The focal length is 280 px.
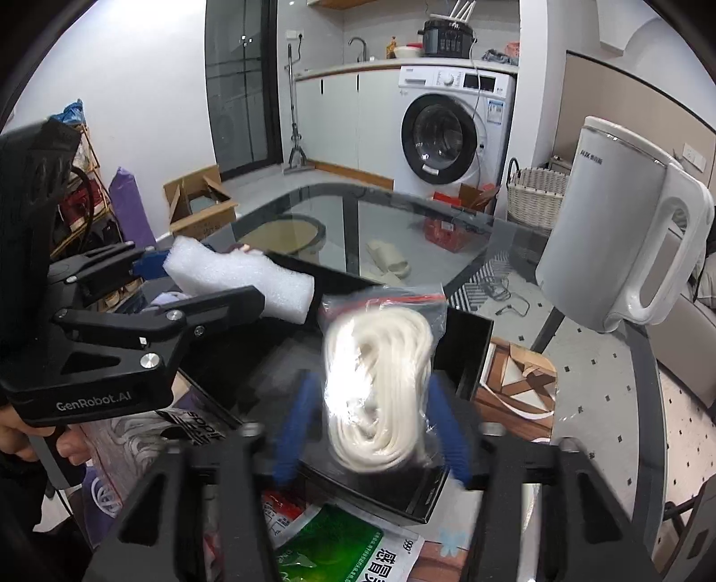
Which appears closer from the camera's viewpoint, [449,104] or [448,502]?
[448,502]

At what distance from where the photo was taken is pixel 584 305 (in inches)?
9.63

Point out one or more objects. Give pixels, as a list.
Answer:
- green packet (331, 546)

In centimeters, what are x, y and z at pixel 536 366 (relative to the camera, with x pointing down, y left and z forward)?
(5.1, -15.0, 21.4)

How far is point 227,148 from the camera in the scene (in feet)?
5.608

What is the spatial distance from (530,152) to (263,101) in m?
2.017

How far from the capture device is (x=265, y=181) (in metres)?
1.985

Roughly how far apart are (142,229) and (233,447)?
130.8 centimetres

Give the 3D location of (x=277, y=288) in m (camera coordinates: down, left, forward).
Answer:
(-0.011, 0.048, 0.134)

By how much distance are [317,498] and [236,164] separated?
2415mm

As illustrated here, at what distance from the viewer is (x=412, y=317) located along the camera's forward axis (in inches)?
5.41

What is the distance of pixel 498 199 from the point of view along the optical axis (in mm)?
1145

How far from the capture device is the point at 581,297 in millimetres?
245

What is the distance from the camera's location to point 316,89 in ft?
5.153

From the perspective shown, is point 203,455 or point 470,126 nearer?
point 203,455

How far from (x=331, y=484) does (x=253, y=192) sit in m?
2.150

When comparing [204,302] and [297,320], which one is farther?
[297,320]

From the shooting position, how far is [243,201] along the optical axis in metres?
1.694
